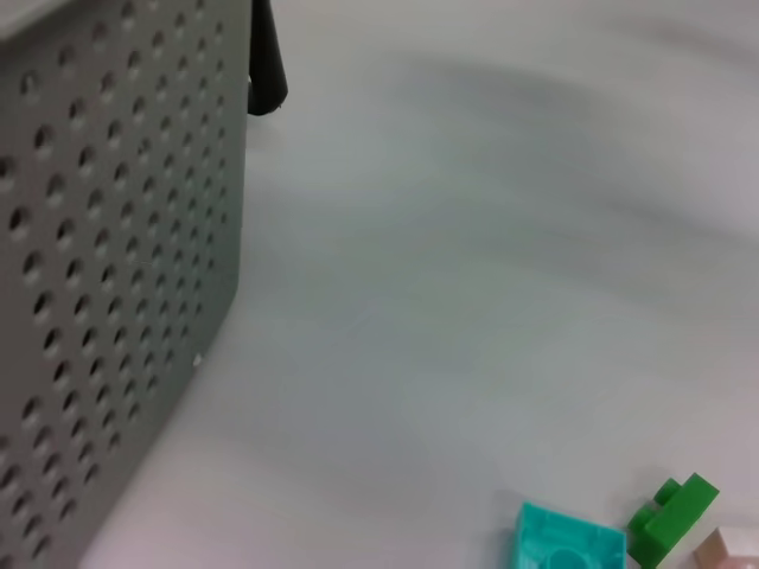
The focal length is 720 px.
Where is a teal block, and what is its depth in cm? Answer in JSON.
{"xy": [552, 539], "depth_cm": 21.5}
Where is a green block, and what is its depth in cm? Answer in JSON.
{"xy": [657, 530], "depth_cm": 21.8}
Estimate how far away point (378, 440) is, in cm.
24.0
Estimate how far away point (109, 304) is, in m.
0.163
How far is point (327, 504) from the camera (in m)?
0.222
